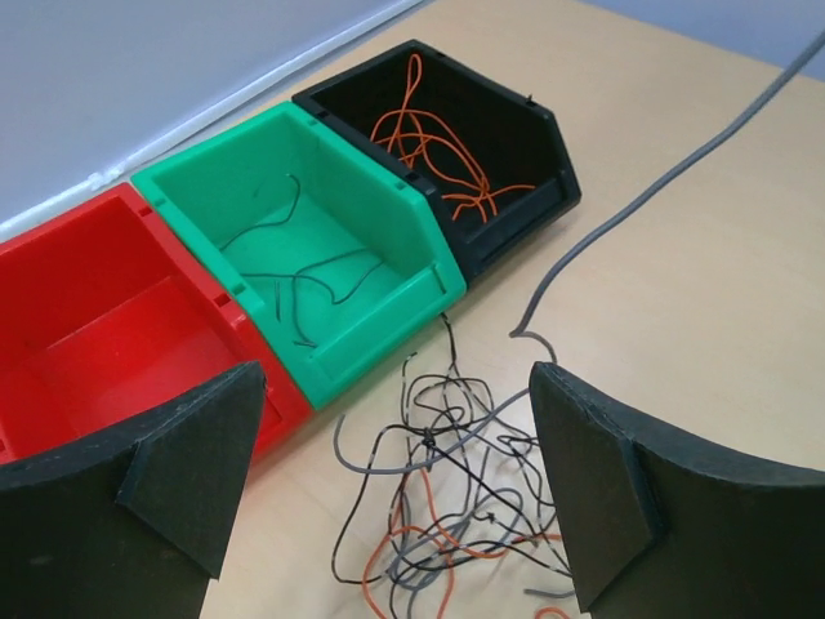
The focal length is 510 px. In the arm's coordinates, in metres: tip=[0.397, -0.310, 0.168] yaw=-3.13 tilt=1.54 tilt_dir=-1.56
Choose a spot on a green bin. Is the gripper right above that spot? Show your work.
Green bin: at (325, 245)
Spot straight below the gripper: (415, 517)
Offset right in the picture ~ -0.066 m
Offset up in the picture ~ 0.192 m
Picture right, in the arm's axes = (cos(yaw), sin(yaw)) = (cos(-3.13), sin(-3.13)) = (-1.000, -0.012)
Picture up, in the arm's axes = (-sin(yaw), cos(yaw)) = (0.012, -1.000)
Move = offset right * picture right + offset up * picture up = -0.066 * (-1.000, -0.012) + 0.192 * (0.012, -1.000) = (0.068, -0.191) m
Target = tip + move = (0.397, -0.310) + (0.068, -0.191) = (0.465, -0.501) m
Length of the move = sqrt(0.068**2 + (-0.191)**2) = 0.203 m
Lined up (within 0.02 m)? 0.203 >= 0.02, so no
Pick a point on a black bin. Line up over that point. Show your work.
Black bin: at (508, 132)
Spot straight below the gripper: (415, 517)
Offset right in the picture ~ 0.071 m
Offset up in the picture ~ 0.253 m
Picture right, in the arm's axes = (cos(yaw), sin(yaw)) = (cos(-3.13), sin(-3.13)) = (-1.000, -0.012)
Picture up, in the arm's axes = (-sin(yaw), cos(yaw)) = (0.012, -1.000)
Move = offset right * picture right + offset up * picture up = 0.071 * (-1.000, -0.012) + 0.253 * (0.012, -1.000) = (-0.068, -0.254) m
Target = tip + move = (0.397, -0.310) + (-0.068, -0.254) = (0.329, -0.564) m
Length of the move = sqrt((-0.068)**2 + (-0.254)**2) = 0.263 m
Lined up before moving (within 0.02 m)? 0.263 >= 0.02, so no
